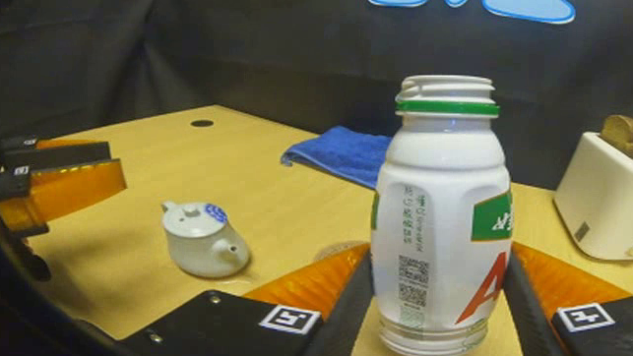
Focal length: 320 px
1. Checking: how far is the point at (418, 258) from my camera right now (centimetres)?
10.8 cm
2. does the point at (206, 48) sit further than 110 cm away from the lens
no
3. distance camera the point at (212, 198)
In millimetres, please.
417 mm
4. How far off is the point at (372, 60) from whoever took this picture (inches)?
21.6 in
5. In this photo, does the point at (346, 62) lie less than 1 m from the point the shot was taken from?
yes
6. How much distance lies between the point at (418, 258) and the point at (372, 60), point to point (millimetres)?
524 mm
